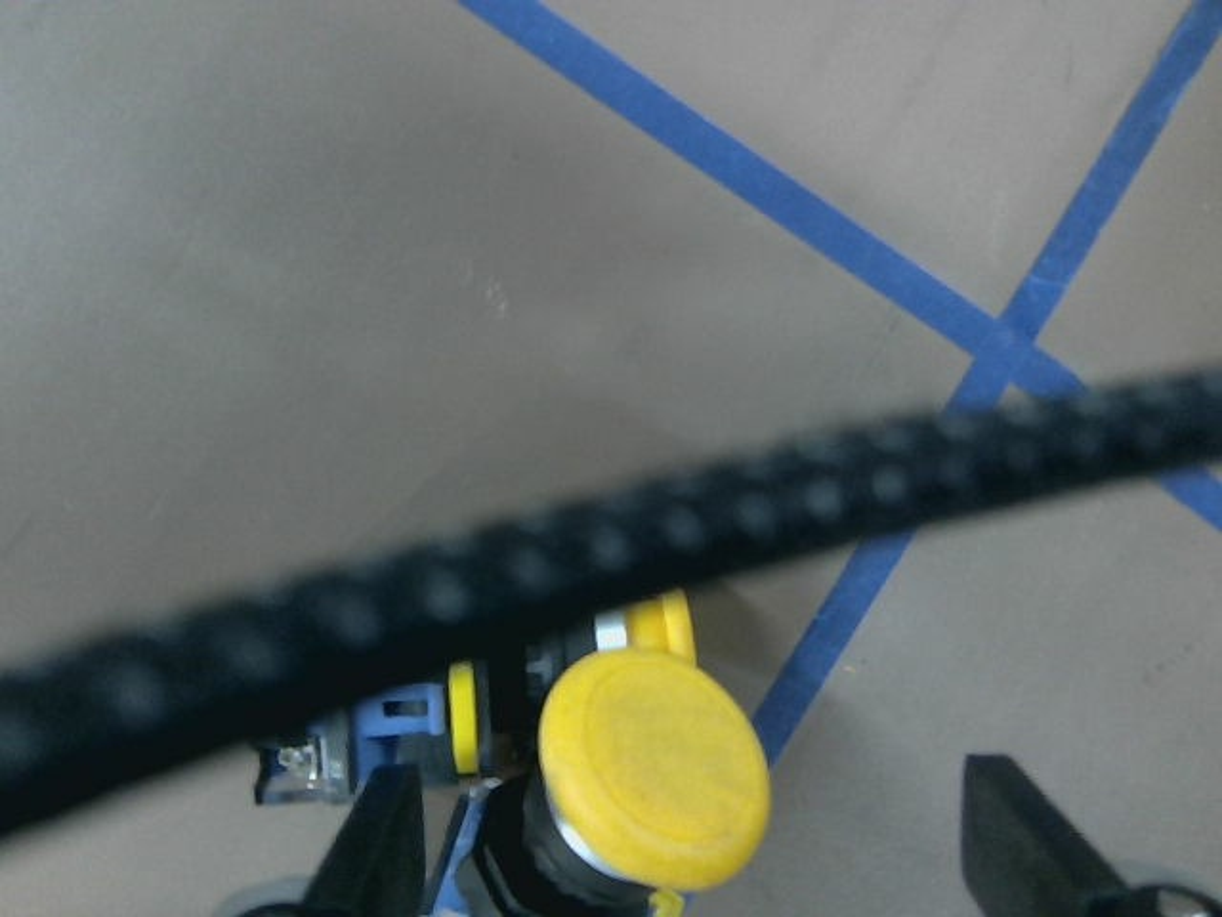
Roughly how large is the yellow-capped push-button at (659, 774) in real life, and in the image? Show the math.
True size ≈ 3.8 cm
Edges: (562, 677), (747, 862)
Apparent size = √((747 − 562)² + (862 − 677)²) = 262 px
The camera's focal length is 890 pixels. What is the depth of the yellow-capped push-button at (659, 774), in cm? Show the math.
Distance = focal length × true size ÷ apparent size = 890 × 3.8 ÷ 262 = 12.9 cm
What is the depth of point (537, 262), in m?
0.186
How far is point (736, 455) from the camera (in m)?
0.193
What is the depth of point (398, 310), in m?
0.183
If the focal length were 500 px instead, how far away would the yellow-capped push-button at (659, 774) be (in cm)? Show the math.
Distance = focal length × true size ÷ apparent size = 500 × 3.8 ÷ 262 = 7.3 cm
